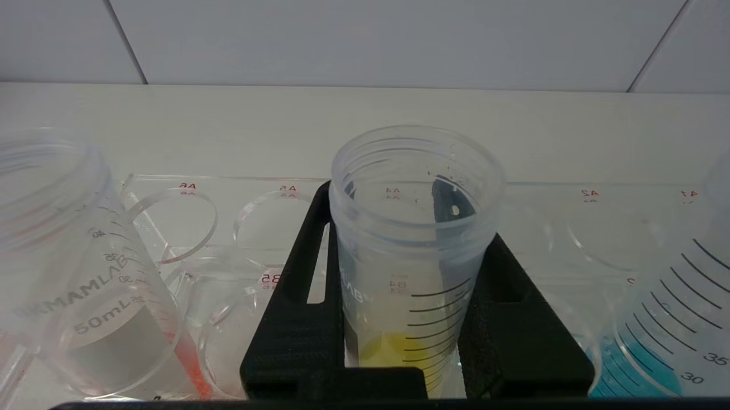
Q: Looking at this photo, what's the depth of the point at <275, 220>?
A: 21.6 cm.
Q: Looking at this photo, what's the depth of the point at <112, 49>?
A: 28.4 cm.
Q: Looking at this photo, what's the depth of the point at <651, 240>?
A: 20.7 cm.
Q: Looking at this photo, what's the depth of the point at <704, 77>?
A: 29.1 cm.
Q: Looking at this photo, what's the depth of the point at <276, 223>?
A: 21.4 cm.
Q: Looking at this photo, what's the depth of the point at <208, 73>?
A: 29.9 cm.
